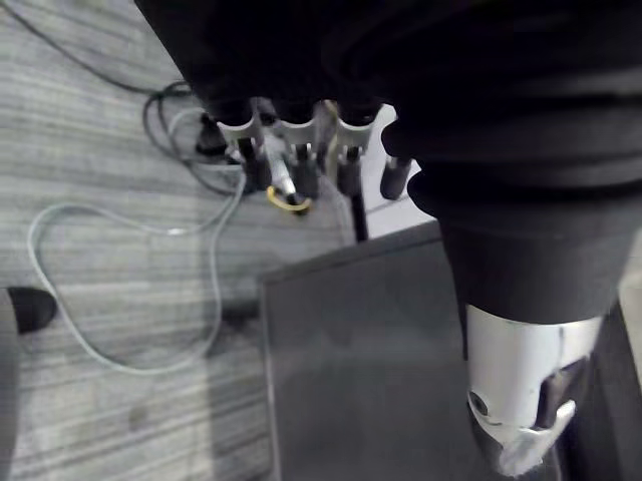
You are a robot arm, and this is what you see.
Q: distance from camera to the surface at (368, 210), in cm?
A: 89.7 centimeters
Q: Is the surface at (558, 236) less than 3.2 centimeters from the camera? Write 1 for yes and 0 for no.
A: 0
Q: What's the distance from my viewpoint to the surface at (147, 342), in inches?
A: 21.6 inches
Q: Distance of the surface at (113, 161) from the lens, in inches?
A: 22.6 inches
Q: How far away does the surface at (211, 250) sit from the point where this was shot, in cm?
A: 65.3 centimeters
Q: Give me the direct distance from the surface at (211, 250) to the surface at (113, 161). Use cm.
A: 24.1 centimeters
